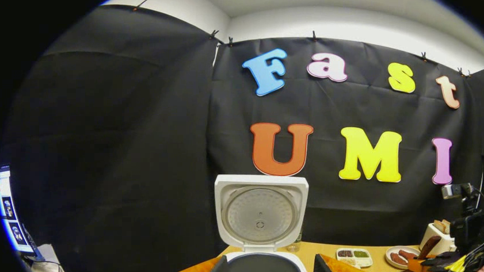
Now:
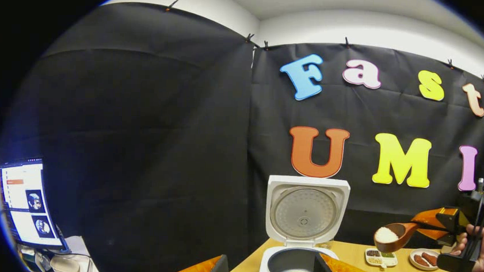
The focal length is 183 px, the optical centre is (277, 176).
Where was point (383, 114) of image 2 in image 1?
[349, 108]
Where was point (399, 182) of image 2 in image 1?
[368, 177]
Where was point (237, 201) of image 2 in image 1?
[198, 204]
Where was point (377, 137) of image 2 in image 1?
[343, 131]
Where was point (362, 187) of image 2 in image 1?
[328, 184]
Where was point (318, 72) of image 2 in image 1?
[281, 66]
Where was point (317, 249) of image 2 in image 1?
[278, 254]
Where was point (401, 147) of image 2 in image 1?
[369, 141]
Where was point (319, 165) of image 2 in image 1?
[281, 163]
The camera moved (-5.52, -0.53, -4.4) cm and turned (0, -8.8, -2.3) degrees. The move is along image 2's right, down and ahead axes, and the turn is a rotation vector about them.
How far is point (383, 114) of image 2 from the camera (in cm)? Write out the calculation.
Same point in image 1: (349, 108)
Lens distortion: too large to triangulate
Estimated depth ≈ 78.2 cm
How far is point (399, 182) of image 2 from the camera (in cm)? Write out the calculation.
Same point in image 1: (368, 177)
Lens distortion: too large to triangulate
Estimated depth ≈ 77.2 cm
